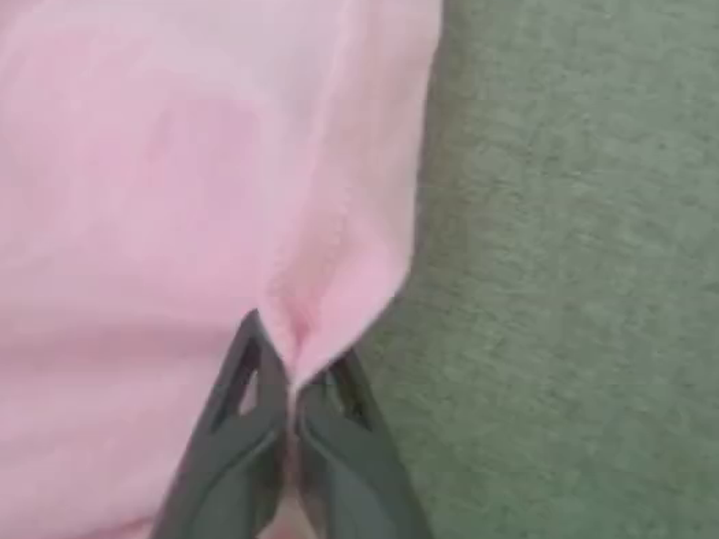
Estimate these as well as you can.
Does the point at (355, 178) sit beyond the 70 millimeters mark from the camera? yes
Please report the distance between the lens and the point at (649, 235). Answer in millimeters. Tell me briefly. 127 millimeters, roughly.
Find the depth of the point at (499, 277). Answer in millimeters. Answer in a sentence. The point at (499, 277) sits about 122 millimeters away.
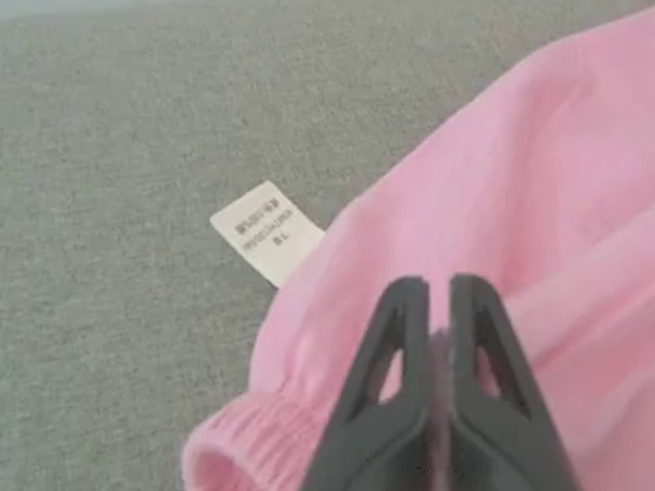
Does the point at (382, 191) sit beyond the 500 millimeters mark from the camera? no
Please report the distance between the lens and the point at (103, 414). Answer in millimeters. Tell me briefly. 207 millimeters, roughly.
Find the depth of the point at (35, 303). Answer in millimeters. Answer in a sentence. The point at (35, 303) sits about 232 millimeters away.
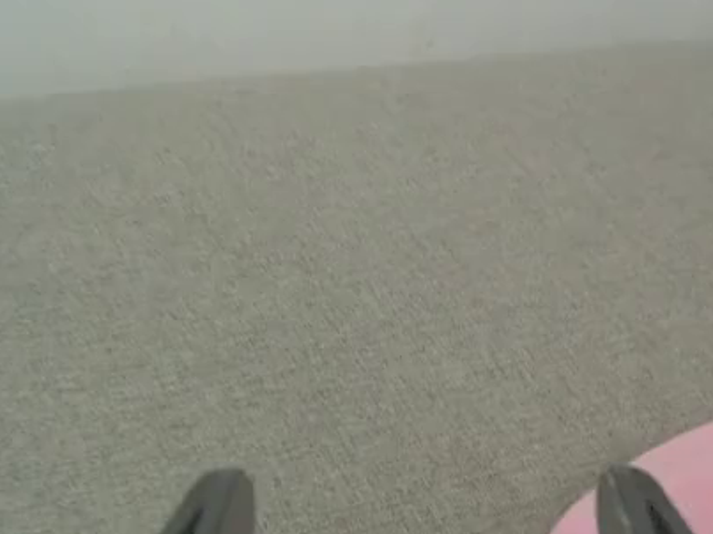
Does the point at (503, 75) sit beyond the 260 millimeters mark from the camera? yes
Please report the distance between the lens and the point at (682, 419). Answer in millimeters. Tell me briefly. 238 millimeters, roughly.
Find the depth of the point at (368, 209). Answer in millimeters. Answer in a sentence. The point at (368, 209) sits about 299 millimeters away.
